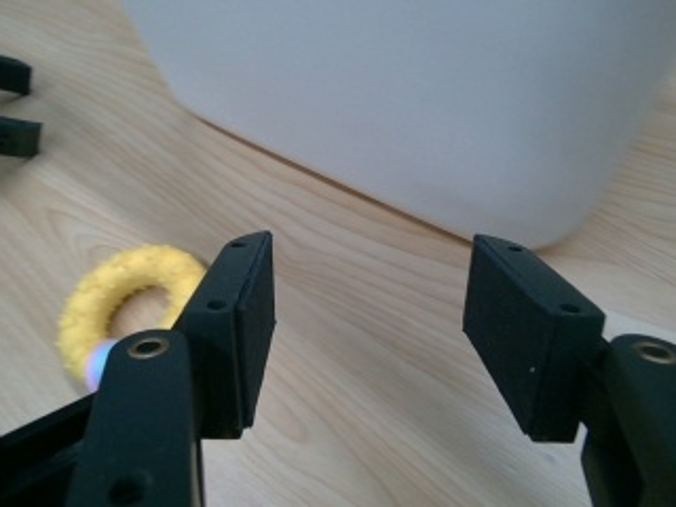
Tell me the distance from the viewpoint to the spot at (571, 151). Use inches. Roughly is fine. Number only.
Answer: 5
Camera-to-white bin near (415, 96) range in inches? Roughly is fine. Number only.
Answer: 6
